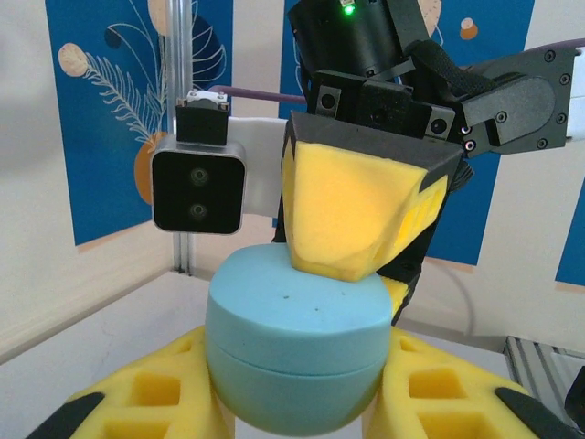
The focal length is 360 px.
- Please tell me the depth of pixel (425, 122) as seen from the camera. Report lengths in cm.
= 14.3
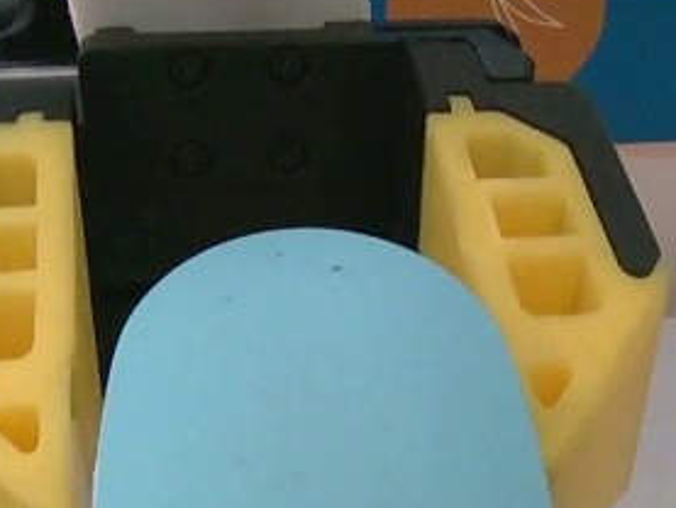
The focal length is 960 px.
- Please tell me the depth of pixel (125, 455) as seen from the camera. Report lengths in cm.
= 8.2
